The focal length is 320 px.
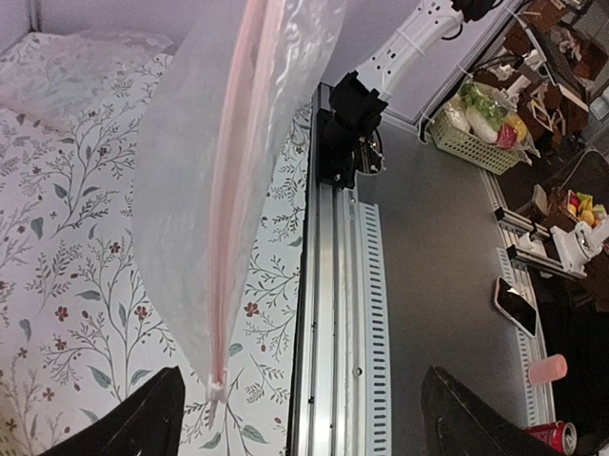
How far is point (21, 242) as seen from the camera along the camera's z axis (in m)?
0.299

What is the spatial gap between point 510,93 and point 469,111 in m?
0.595

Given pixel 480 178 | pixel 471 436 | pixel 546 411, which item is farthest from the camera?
pixel 480 178

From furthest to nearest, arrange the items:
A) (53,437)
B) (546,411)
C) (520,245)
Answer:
(520,245), (546,411), (53,437)

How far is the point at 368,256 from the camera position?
1.608 ft

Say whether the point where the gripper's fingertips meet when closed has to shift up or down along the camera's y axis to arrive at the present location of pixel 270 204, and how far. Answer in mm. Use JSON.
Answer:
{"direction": "up", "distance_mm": 80}

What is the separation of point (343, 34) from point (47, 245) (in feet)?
2.187

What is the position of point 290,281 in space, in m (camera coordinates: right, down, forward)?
(-0.014, 0.075, 0.419)

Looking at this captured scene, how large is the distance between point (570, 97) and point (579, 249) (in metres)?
0.456

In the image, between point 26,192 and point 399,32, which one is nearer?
point 26,192

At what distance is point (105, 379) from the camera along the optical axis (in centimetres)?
27.2

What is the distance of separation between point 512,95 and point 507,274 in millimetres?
867

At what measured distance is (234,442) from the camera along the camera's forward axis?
0.945 feet

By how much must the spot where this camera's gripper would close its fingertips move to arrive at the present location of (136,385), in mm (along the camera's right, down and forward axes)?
(-174, 118, 189)

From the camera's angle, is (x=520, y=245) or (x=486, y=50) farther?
(x=520, y=245)

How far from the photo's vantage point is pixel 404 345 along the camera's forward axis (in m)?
0.429

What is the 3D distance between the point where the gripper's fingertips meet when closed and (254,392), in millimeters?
275

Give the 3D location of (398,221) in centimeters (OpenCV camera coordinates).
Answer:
(17.1, -0.4, 55.7)

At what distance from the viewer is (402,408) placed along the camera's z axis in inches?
14.68

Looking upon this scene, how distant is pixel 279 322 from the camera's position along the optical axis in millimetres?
383

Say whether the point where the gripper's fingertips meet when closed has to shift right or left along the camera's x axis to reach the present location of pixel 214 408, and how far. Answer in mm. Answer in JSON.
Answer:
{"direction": "left", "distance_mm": 93}

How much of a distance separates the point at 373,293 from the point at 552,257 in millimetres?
694

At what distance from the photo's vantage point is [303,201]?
0.499m

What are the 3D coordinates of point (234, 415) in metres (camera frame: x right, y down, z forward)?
(-0.072, 0.208, 0.304)

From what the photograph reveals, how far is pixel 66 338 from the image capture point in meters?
0.274

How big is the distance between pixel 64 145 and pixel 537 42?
2.828 ft
